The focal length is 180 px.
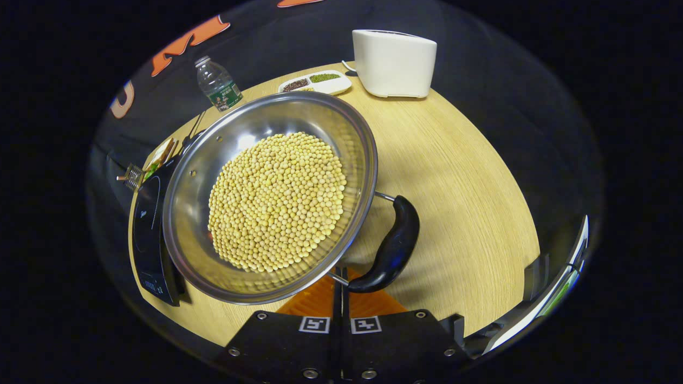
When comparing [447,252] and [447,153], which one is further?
[447,153]

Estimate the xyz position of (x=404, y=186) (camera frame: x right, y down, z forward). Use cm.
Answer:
(7.2, -0.8, 18.9)

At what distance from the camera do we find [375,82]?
0.238 m

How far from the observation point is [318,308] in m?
0.078

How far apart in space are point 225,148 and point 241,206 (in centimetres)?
10.8

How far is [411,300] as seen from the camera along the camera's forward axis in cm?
12.9

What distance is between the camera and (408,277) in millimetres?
142

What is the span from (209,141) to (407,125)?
0.967ft

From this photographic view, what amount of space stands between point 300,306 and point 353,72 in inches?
20.68

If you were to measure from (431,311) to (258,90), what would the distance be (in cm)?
67.8

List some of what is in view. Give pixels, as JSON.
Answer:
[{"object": "water bottle", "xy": [218, 90]}, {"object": "white toaster", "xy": [394, 62]}, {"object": "black induction cooktop", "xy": [144, 235]}, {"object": "small metal whisk", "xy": [131, 175]}, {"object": "steel pot", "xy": [301, 113]}]

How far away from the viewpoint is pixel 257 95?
1.273ft

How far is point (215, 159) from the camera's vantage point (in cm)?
20.1

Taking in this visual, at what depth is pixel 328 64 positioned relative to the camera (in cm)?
43.8

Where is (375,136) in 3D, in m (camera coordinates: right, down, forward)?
(0.048, -0.090, 0.231)

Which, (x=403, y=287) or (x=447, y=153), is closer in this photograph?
(x=403, y=287)

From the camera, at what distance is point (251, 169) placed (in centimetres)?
19.8

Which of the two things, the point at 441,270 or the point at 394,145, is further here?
the point at 394,145
